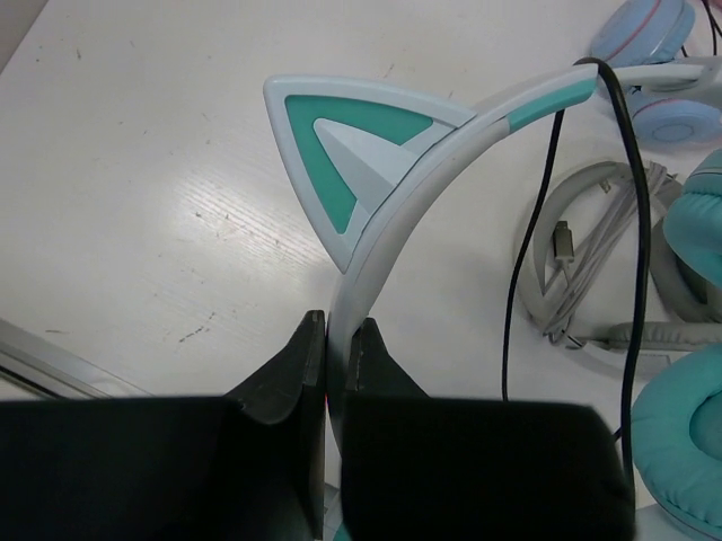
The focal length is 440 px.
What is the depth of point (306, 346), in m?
0.107
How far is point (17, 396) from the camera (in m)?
0.372
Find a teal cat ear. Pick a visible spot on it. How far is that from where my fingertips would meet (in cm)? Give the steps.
Where the fingertips would meet: at (342, 324), depth ~ 14.9 cm
Teal cat ear: at (339, 158), depth ~ 11.4 cm
Ahead = object depth - fingertip depth = 11.4 - 14.9 = -3.5 cm
Right of the fingertips ~ 0.0 cm
Down from the fingertips ~ -4.7 cm
Straight-line distance = sqrt(ahead**2 + right**2 + down**2) = sqrt((-3.5)**2 + 0.0**2 + (-4.7)**2) = 5.9 cm
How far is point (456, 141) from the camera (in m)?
0.109
